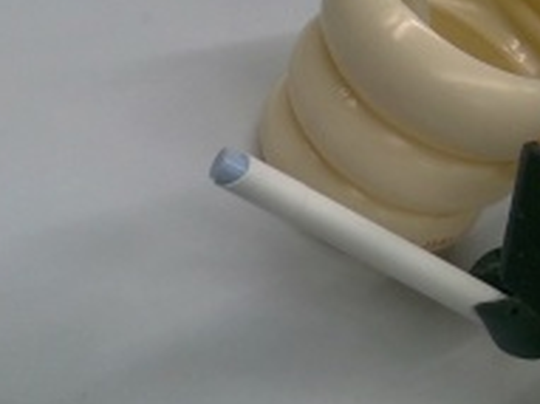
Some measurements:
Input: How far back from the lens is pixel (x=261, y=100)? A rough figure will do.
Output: 295 millimetres
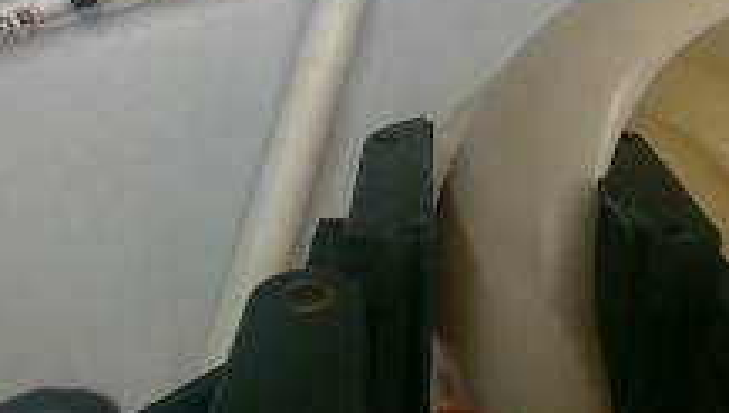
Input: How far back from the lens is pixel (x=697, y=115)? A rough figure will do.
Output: 160 millimetres
